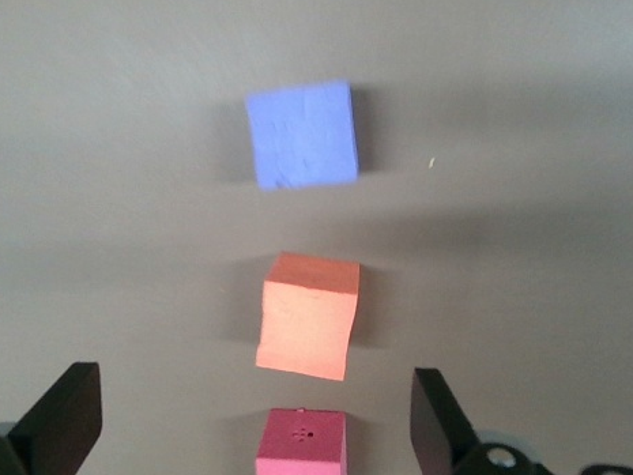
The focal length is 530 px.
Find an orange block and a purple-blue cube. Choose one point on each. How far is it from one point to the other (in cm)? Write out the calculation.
Orange block: pixel (311, 334), depth ≈ 34.3 cm
Purple-blue cube: pixel (302, 134), depth ≈ 31.6 cm
Difference across the image ≈ 12.7 cm
Depth difference = 34.3 - 31.6 = 2.7 cm
Distance = sqrt(difference across the image^2 + depth difference^2) = sqrt(12.7^2 + 2.7^2) = 13.0 cm
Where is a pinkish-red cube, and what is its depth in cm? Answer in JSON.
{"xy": [302, 466], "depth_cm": 36.2}
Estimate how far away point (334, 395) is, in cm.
41.3
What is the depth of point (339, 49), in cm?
35.9
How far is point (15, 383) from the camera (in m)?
0.451
